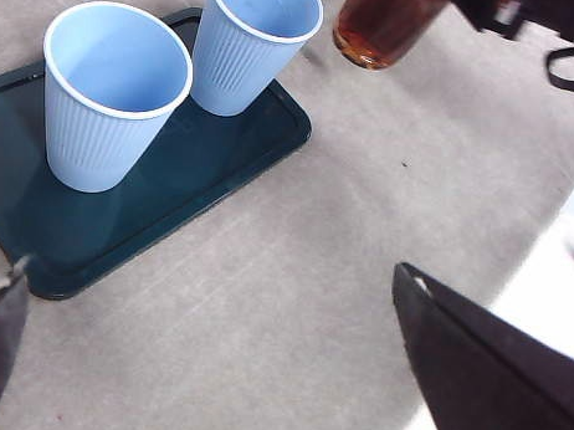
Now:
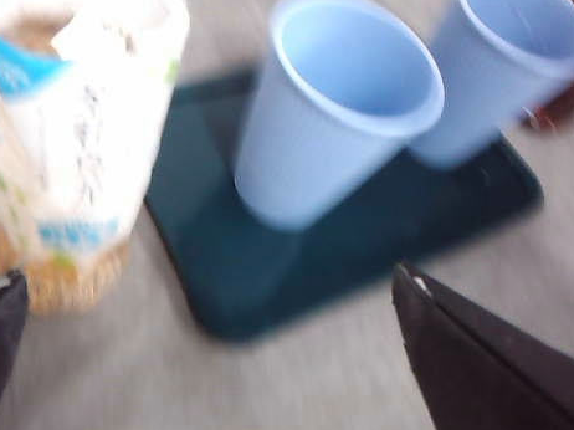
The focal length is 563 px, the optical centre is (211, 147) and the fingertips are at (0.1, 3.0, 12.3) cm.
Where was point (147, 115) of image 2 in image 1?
out of view
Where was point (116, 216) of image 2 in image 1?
out of view
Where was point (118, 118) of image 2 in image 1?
out of view
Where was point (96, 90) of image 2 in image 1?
out of view
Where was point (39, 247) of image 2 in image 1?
out of view
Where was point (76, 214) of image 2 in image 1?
out of view
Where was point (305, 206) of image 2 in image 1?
[110, 176]
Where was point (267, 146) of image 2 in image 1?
[63, 136]
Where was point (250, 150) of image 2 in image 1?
[51, 139]
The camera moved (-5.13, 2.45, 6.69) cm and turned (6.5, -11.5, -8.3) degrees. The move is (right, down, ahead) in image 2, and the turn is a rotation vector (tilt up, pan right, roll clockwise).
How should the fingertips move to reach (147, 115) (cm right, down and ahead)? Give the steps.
Match in image 1: out of view, so can't triangulate
Estimated depth ≈ 17.5 cm
Right of the camera = (x − centre x) × depth / focal length = (147 − 211) × 17.5 / 563 = -2.0 cm
Down from the camera = (y − centre y) × depth / focal length = (115 − 147) × 17.5 / 563 = -1.0 cm
From the fingertips = (right, down, depth) − fingertips = (-2.0, -1.0, 17.5) − (0.1, 3.0, 12.3) = (-2.1, -4.0, 5.2) cm
Is that point where the fingertips would close? no
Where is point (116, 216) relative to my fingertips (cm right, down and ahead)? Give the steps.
Match in image 1: out of view, so can't triangulate
Estimated depth ≈ 21.7 cm
Right of the camera = (x − centre x) × depth / focal length = (116 − 211) × 21.7 / 563 = -3.7 cm
Down from the camera = (y − centre y) × depth / focal length = (216 − 147) × 21.7 / 563 = 2.7 cm
From the fingertips = (right, down, depth) − fingertips = (-3.7, 2.7, 21.7) − (0.1, 3.0, 12.3) = (-3.8, -0.3, 9.4) cm
Is that point where the fingertips would close? no
